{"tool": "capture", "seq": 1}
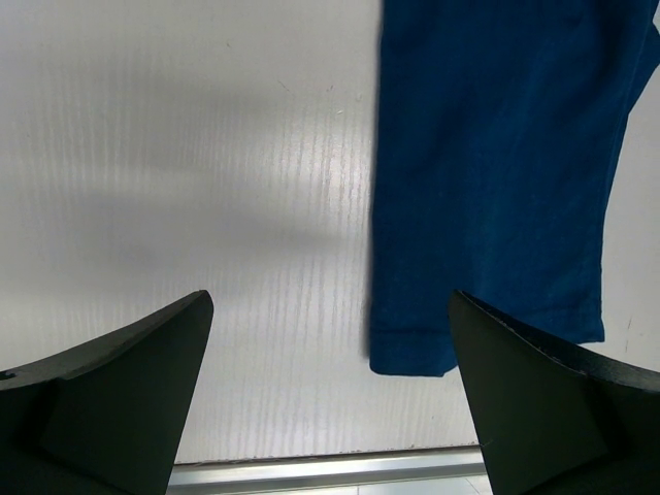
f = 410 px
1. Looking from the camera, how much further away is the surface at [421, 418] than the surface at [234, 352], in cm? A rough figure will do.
4 cm.
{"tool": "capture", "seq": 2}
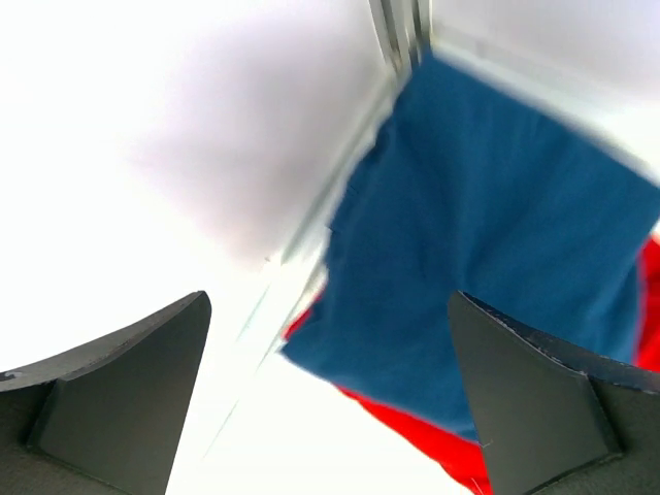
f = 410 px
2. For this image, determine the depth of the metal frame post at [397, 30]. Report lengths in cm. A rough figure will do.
30 cm.
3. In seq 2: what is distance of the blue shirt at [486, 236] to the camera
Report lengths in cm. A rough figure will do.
21 cm.
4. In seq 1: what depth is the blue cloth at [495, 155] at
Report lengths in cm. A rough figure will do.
22 cm.
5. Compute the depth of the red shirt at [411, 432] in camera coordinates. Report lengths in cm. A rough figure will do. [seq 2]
25 cm.
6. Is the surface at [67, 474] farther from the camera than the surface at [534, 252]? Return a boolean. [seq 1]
False
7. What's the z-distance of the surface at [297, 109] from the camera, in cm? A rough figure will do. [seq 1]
20 cm.
